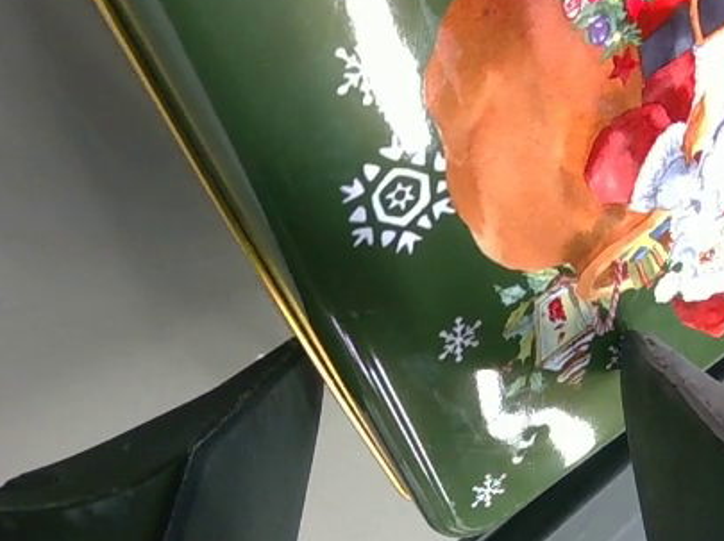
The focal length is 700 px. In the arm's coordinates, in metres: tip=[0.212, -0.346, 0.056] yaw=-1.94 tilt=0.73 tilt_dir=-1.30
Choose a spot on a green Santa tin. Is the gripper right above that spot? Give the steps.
Green Santa tin: at (601, 61)
Where the gripper would land: (469, 349)
Error right in the picture ≈ 0.013 m
Error up in the picture ≈ 0.062 m
Picture right, in the arm's axes = (cos(yaw), sin(yaw)) = (cos(-1.94), sin(-1.94)) = (-0.361, -0.933)
Picture up, in the arm's axes = (-sin(yaw), cos(yaw)) = (0.933, -0.361)
Move = error right × picture right + error up × picture up = 0.013 × (-0.361, -0.933) + 0.062 × (0.933, -0.361) = (0.053, -0.035) m
Target = tip + move = (0.212, -0.346) + (0.053, -0.035) = (0.265, -0.381) m
Distance to move = √(0.053² + (-0.035)²) = 0.064 m
Lined up (within 0.02 m)? 0.064 ≥ 0.02, so no
